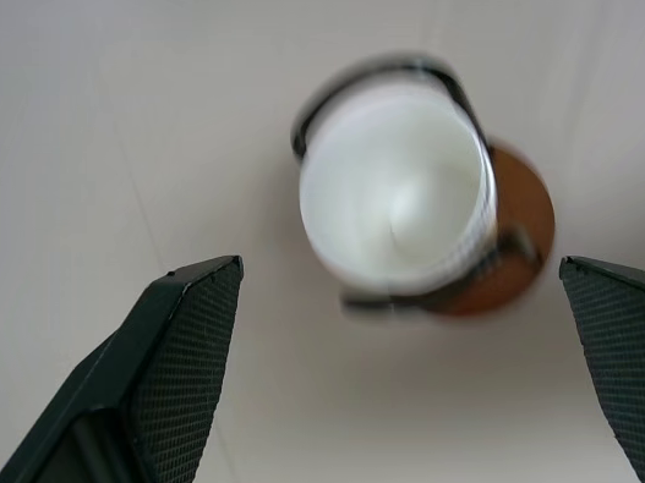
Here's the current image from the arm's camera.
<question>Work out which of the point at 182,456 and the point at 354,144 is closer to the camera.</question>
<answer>The point at 182,456.</answer>
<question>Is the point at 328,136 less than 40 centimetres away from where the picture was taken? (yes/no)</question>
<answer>Yes.</answer>
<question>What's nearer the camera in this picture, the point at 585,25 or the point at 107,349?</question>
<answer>The point at 107,349.</answer>
